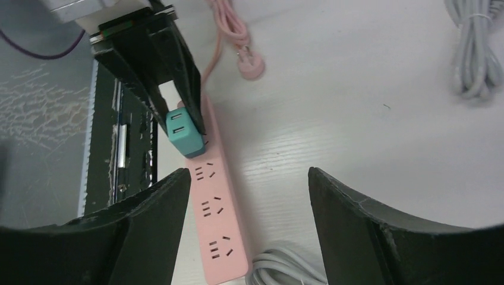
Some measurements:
Lateral offset, tool tip to the pink power strip at (224, 250)?
23 mm left.
How far do the fingertips need to slide left or right to match up with the teal plug at (186, 139)?
65 mm left.
What forward distance along the approach axis separates the fingertips from the teal plug at (186, 139)?
90 mm.
